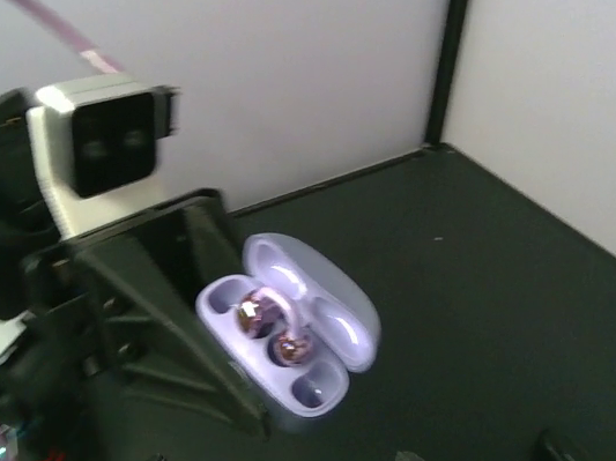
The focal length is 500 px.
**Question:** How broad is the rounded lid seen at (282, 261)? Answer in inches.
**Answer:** Roughly 0.8 inches

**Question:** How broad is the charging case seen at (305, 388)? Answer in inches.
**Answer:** Roughly 2.0 inches

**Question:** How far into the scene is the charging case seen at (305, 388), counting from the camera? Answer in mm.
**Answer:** Roughly 175 millimetres

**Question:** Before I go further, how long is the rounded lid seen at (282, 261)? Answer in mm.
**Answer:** Roughly 59 millimetres

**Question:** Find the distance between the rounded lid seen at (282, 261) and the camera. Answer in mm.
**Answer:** Roughly 186 millimetres

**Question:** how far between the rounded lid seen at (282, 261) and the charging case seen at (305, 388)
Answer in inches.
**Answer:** Roughly 1.8 inches

